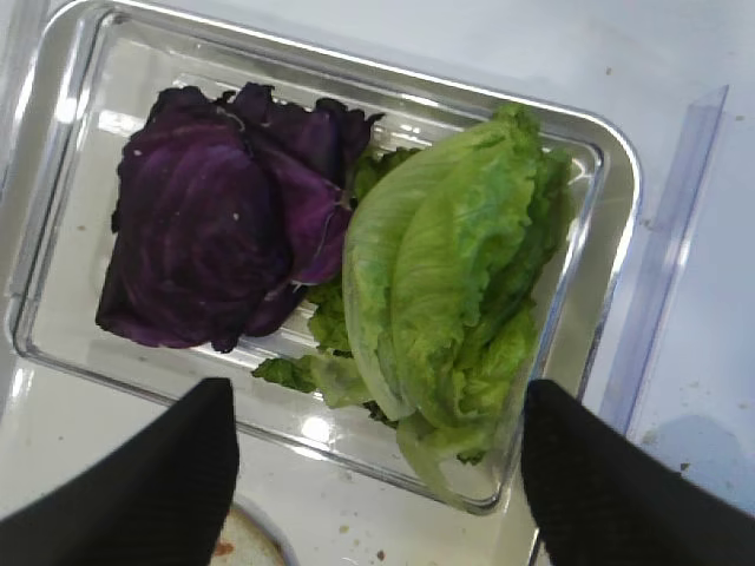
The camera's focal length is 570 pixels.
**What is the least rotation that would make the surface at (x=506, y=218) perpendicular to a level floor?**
Around 72°.

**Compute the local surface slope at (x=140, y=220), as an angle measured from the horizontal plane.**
Around 24°.

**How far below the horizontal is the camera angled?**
Around 84°.

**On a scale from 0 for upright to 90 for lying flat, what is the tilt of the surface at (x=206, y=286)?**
Around 60°.

